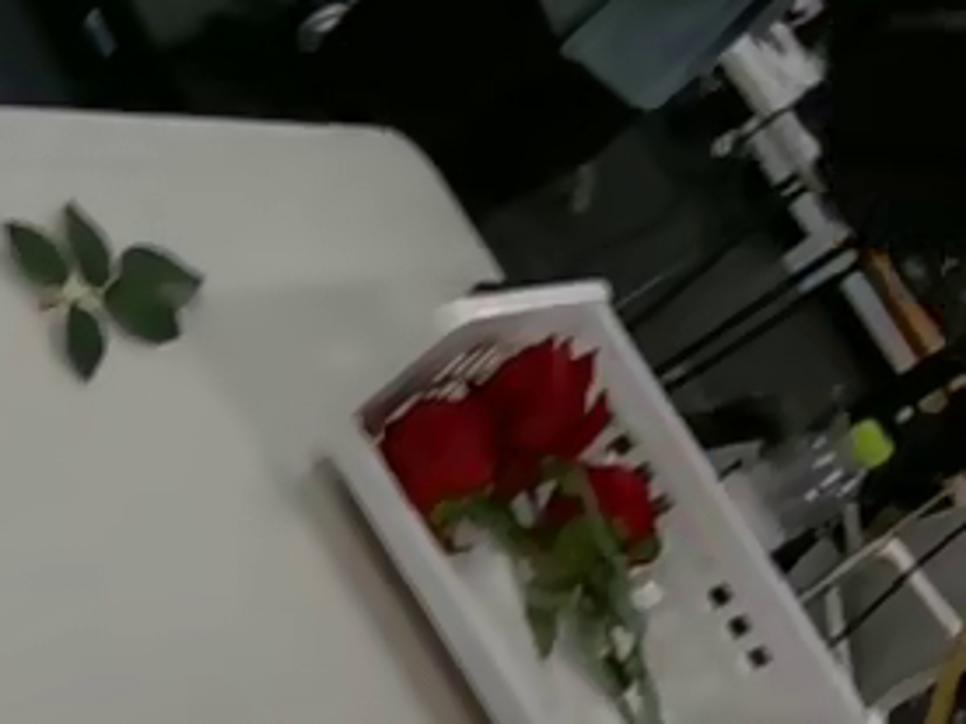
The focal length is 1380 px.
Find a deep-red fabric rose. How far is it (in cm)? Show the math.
Position in the image: (537, 407)
Edges: (524, 351), (557, 458)
Span in pixels = √((557 − 524)² + (458 − 351)²) = 112 px
True span ≈ 6.8 cm
Distance from the camera = focal length × true span / span in pixels = 1380 × 6.8 / 112 = 83.8 cm
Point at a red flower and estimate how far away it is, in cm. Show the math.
Position in the image: (435, 452)
Edges: (420, 400), (466, 499)
Span in pixels = √((466 − 420)² + (499 − 400)²) = 109 px
True span ≈ 6.4 cm
Distance from the camera = focal length × true span / span in pixels = 1380 × 6.4 / 109 = 81.0 cm
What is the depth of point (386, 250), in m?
1.03
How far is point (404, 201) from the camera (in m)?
1.10
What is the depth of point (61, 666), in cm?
58.4
